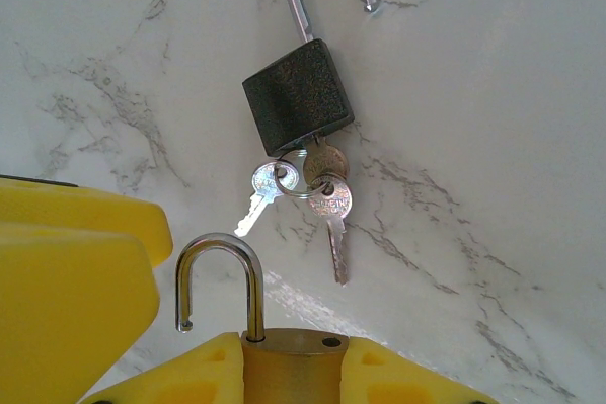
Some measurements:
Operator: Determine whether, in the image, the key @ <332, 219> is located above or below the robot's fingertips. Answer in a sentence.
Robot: In the image, the key @ <332, 219> is above the robot's fingertips.
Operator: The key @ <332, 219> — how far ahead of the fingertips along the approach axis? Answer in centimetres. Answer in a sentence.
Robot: To be level with the key @ <332, 219>, the gripper must still advance 5.0 cm.
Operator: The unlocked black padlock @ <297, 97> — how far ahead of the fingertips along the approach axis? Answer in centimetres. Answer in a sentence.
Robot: To be level with the unlocked black padlock @ <297, 97>, the gripper must still advance 6.1 cm.
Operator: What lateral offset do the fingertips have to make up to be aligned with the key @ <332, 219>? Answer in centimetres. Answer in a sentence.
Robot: Taken left-right from the claw, the key @ <332, 219> is located 1.3 cm right.
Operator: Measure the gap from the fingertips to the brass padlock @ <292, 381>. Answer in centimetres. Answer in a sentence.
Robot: The distance separating the brass padlock @ <292, 381> from the fingertips is 1.4 cm.
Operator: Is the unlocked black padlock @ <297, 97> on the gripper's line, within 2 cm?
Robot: No
